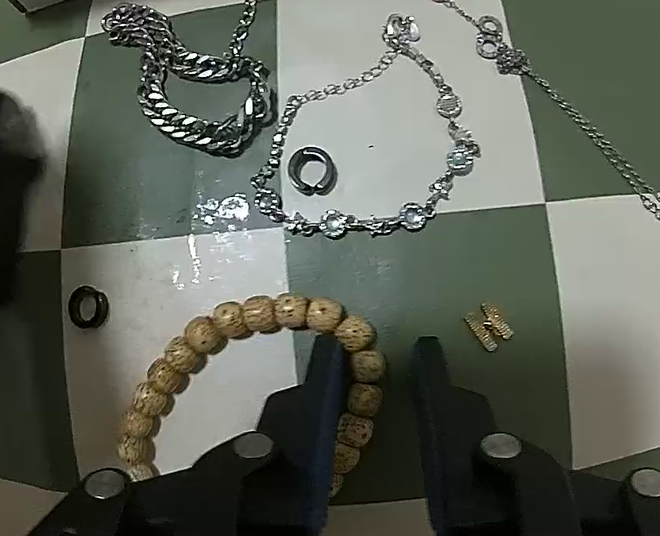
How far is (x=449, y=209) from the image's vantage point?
0.442ft

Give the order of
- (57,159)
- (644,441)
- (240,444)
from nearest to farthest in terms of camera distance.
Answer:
(240,444), (644,441), (57,159)

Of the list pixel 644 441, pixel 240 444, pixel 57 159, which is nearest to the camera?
pixel 240 444

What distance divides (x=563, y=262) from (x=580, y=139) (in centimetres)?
4.0

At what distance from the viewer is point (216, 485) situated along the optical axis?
2.83 inches

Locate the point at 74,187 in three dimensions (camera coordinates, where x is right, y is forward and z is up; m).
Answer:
(-0.086, 0.146, 0.025)

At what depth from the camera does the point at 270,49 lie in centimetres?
14.6

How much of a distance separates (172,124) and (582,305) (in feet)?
0.443

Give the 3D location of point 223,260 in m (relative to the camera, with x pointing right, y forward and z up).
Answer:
(-0.031, 0.139, 0.002)

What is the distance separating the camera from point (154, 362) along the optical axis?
5.39 inches

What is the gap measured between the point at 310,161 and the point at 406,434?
0.082 meters

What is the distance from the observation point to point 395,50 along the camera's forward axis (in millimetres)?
141

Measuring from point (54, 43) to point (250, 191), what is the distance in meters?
0.108

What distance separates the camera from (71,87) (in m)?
0.152

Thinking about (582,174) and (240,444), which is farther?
(582,174)

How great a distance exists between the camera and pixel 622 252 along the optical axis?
0.128 meters

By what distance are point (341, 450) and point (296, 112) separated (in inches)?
3.86

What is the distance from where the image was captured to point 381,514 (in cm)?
12.7

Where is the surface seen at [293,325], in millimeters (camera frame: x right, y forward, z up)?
(-10, 133, -16)

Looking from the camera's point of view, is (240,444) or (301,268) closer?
(240,444)

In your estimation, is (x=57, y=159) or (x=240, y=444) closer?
(x=240, y=444)

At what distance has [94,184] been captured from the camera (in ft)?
0.478

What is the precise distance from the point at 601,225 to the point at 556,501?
95 mm
